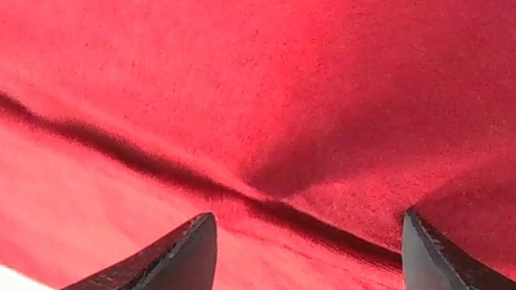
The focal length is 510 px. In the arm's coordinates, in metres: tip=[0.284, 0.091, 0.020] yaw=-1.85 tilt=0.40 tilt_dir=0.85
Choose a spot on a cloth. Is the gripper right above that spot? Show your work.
Cloth: pixel (328, 49)
Spot straight below the gripper: (309, 222)
Gap right in the image ≈ 0.004 m
Gap up in the image ≈ 0.055 m
Image right, in the arm's axes = (cos(yaw), sin(yaw)) = (cos(-1.85), sin(-1.85)) = (-0.276, -0.961)
Image up, in the arm's axes = (-sin(yaw), cos(yaw)) = (0.961, -0.276)
Move = gap right × image right + gap up × image up = 0.004 × (-0.276, -0.961) + 0.055 × (0.961, -0.276) = (0.052, -0.019) m
Target = tip + move = (0.284, 0.091) + (0.052, -0.019) = (0.336, 0.072) m
Length of the move = √(0.052² + (-0.019)²) = 0.055 m
Lined up (within 0.02 m)? 0.055 ≥ 0.02, so no
